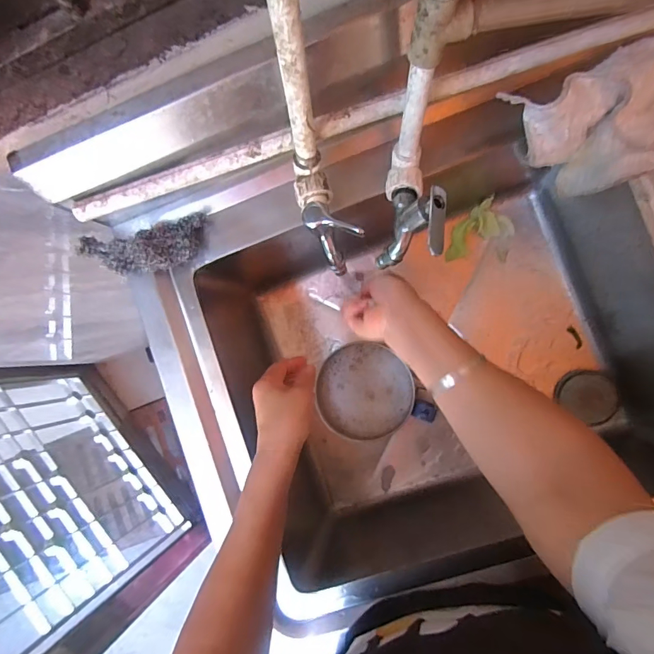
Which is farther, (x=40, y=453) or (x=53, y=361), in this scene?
(x=53, y=361)

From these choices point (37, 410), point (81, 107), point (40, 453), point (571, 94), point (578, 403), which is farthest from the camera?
point (37, 410)

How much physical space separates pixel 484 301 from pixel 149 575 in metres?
1.209

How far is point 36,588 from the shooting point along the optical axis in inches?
32.12

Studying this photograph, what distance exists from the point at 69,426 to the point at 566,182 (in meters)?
1.455

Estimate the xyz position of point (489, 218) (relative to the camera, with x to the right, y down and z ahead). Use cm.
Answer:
(26.2, -17.3, 66.3)

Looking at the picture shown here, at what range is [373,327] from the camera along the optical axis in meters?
0.454

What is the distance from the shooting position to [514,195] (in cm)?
65.9

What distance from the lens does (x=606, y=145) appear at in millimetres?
444

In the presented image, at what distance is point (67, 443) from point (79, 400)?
0.601 feet

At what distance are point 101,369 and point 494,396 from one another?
1342 mm

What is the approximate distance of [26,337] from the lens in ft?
3.890

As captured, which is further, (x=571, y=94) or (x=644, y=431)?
(x=644, y=431)

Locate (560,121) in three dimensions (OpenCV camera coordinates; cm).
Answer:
(22.4, -19.6, 39.4)

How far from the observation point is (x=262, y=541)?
38.6cm

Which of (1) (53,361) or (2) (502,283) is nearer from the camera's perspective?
(2) (502,283)

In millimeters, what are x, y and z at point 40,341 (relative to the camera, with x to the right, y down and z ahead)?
(-811, 44, 1228)

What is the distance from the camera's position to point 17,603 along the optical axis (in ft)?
2.540

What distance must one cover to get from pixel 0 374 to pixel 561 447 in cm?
126.3

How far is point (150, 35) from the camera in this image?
1.351 ft

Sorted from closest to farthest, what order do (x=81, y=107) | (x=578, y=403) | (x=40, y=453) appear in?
(x=81, y=107) → (x=578, y=403) → (x=40, y=453)

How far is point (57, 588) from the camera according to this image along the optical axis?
842mm

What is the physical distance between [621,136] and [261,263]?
1.673 ft
